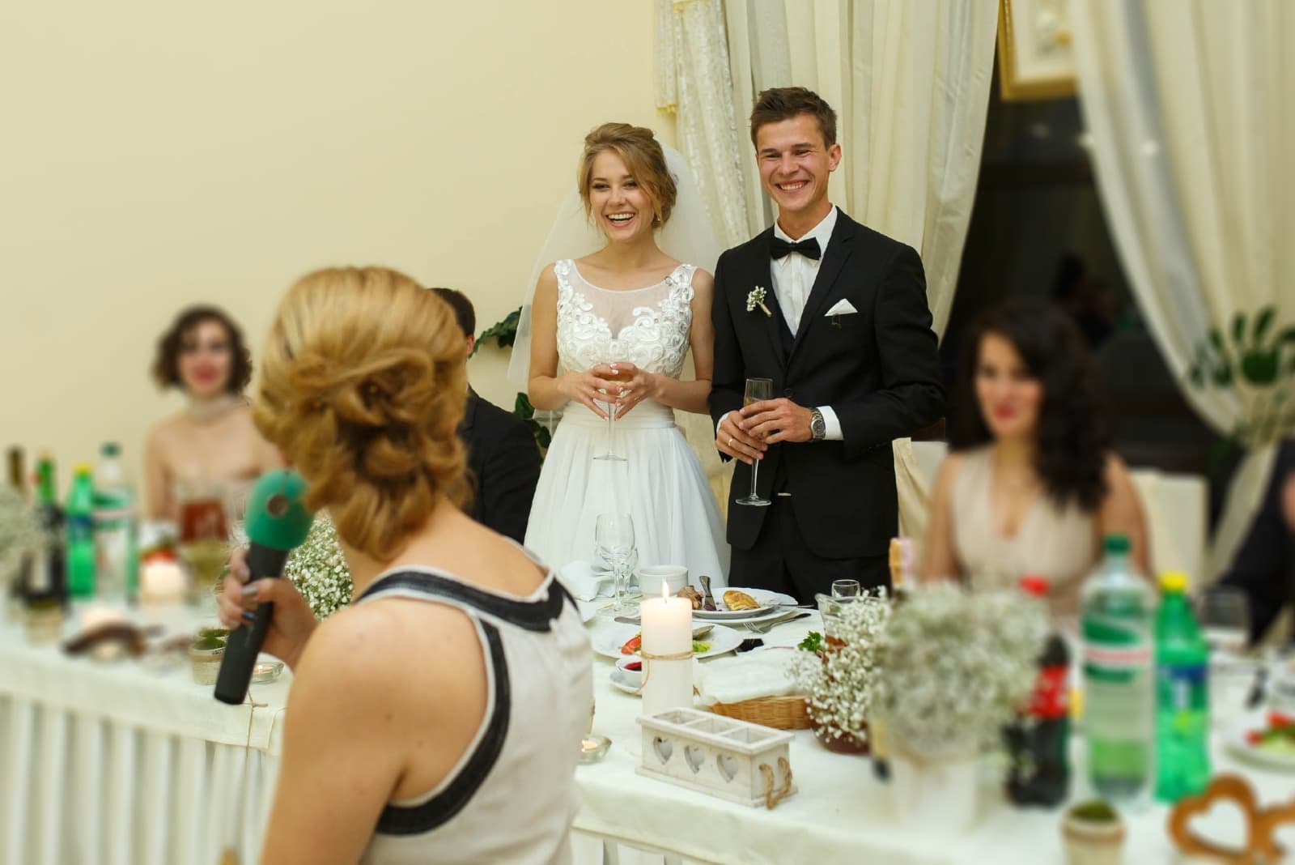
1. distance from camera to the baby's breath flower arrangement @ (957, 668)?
2084 millimeters.
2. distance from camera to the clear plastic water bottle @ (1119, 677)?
2063 millimeters.
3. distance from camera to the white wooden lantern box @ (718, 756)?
2544 millimeters.
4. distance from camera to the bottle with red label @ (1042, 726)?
2096 millimeters.
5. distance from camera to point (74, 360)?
2486 millimeters.
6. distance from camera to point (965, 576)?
2133 millimeters.
